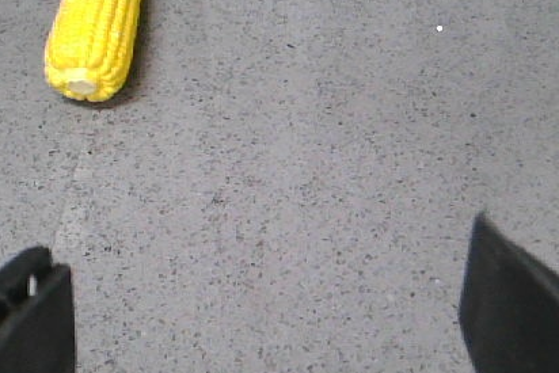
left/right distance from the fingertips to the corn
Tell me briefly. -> Taken left-right from the claw, the corn is located 9.9 cm left.
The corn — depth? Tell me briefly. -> Looking through the camera, the corn is about 39.3 cm away.
